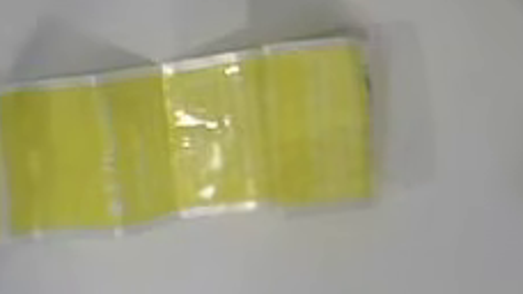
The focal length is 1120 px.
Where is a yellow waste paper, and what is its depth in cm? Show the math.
Position in the image: (258, 127)
Endpoints: (136, 70), (158, 220)
Size in the image = sqrt((158 - 136)**2 + (220 - 70)**2) = 152 px
Actual size ~ 3.6 cm
Depth = focal length * actual size / size in the image = 1120 * 3.6 / 152 = 26.5 cm
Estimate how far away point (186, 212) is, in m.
0.275
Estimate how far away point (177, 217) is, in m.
0.275
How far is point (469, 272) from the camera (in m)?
0.285
